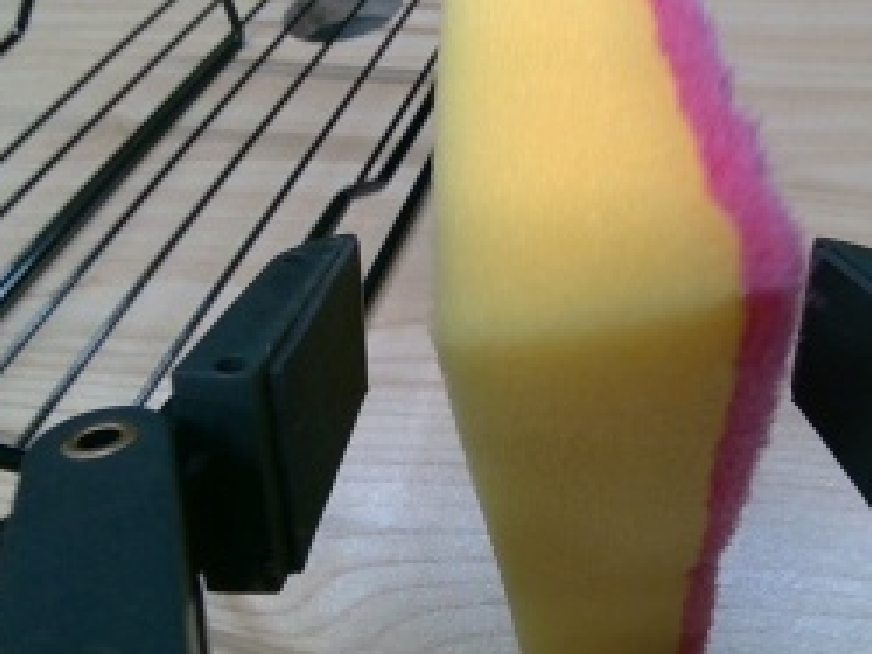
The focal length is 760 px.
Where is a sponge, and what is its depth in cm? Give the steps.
Location: (621, 253)
Endpoints: (436, 288), (797, 296)
Span in the image = √((797 − 436)² + (296 − 288)²) = 361 px
Actual span ≈ 2.8 cm
Depth = focal length × actual span / span in the image = 760 × 2.8 / 361 = 5.9 cm
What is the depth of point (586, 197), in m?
0.065
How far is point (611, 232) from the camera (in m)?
0.062
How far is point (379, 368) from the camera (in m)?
0.189
